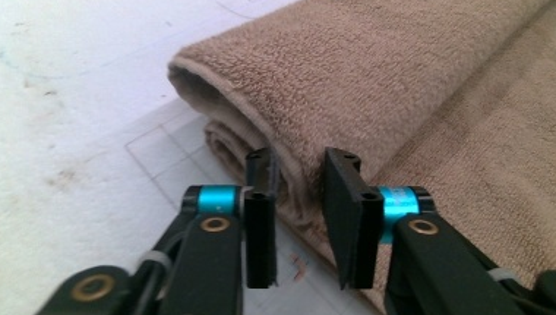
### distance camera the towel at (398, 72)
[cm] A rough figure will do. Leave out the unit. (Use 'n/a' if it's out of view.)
13

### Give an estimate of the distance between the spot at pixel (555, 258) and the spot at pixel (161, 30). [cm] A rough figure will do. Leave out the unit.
23

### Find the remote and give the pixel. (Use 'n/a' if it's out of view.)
n/a

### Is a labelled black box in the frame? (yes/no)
no

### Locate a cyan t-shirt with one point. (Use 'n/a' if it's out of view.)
n/a

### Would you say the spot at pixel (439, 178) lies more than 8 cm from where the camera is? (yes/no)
yes

